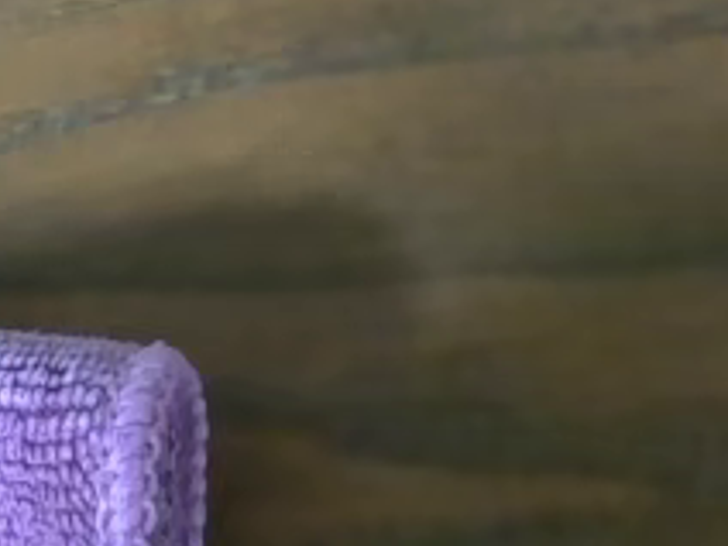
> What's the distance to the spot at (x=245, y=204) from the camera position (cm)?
13.0
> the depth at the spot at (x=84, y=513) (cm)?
10.5
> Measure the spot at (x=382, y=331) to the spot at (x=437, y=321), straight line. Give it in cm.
0.6
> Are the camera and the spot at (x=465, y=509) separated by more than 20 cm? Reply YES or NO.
NO
